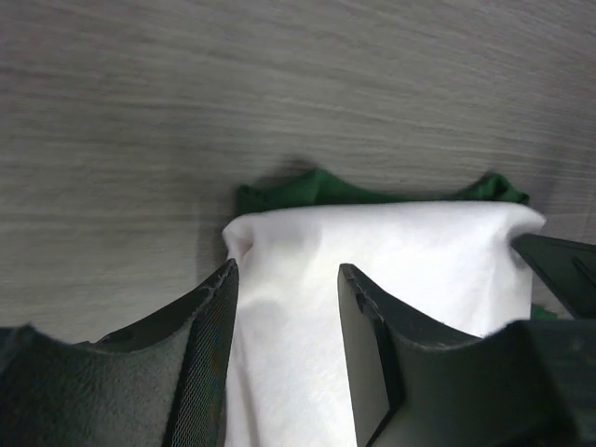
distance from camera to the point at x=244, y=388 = 0.186 meters.
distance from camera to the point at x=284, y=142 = 0.181 meters.
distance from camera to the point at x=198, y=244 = 0.175 meters.
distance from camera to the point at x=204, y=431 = 0.089 meters.
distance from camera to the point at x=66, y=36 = 0.132 meters.
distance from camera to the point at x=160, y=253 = 0.168 meters.
